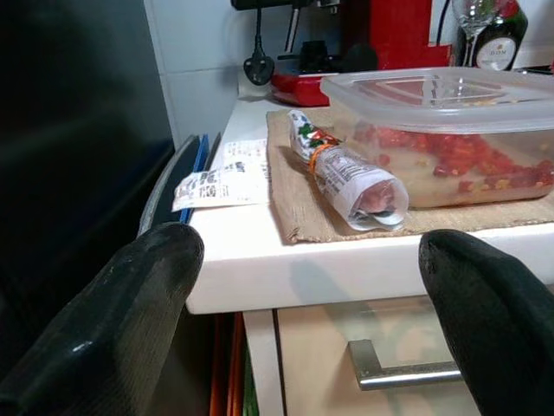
* **pixel (434, 47) → the wrapped roll at (351, 172) length (centimeters):** 40.5
* **the wrapped roll at (351, 172) distance from lens (centimeters):** 19.3
* **larger camera distance pixel (273, 227) or pixel (310, 70):** pixel (310, 70)
